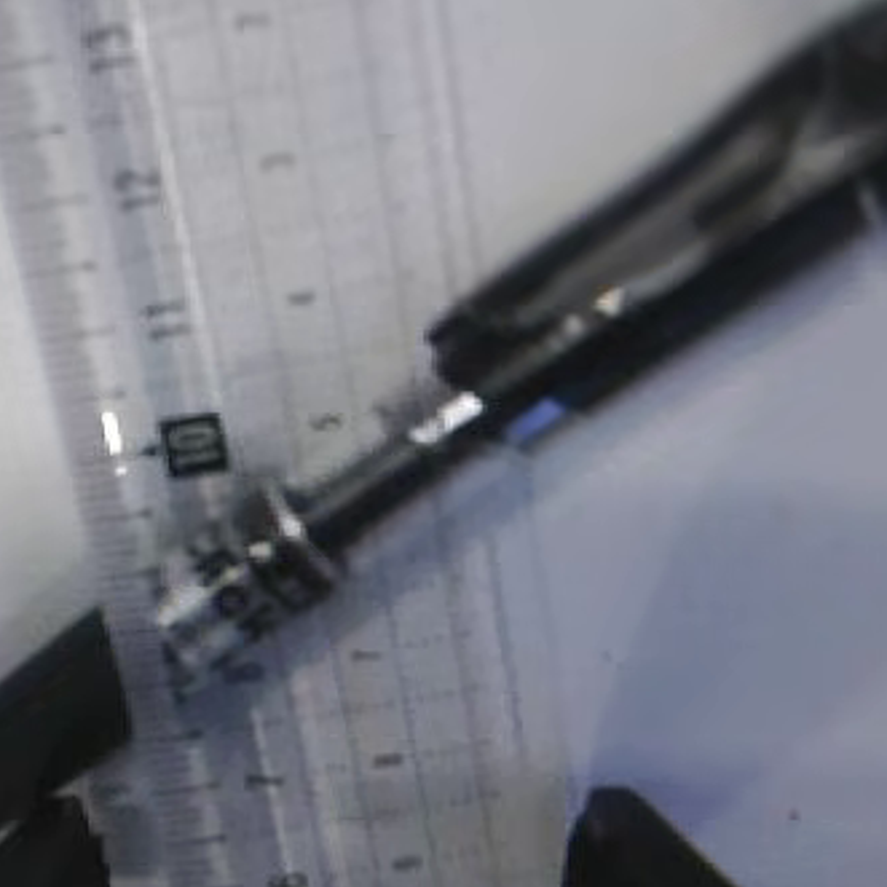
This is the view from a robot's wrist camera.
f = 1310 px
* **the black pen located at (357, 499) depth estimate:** 112 millimeters
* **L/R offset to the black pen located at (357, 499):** right by 3 millimeters
